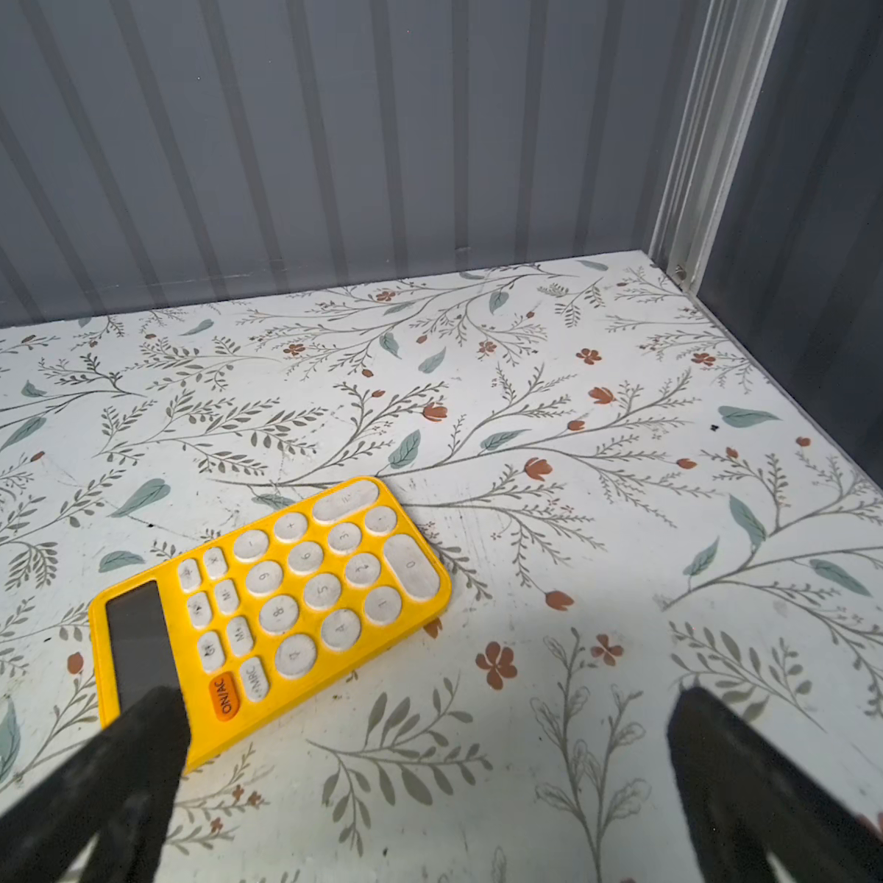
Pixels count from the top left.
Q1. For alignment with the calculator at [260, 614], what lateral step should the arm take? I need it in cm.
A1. left: 6.9 centimetres

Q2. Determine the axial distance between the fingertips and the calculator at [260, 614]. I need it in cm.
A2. 9.3 centimetres

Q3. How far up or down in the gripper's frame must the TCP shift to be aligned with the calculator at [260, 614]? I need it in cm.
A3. down: 7.1 centimetres

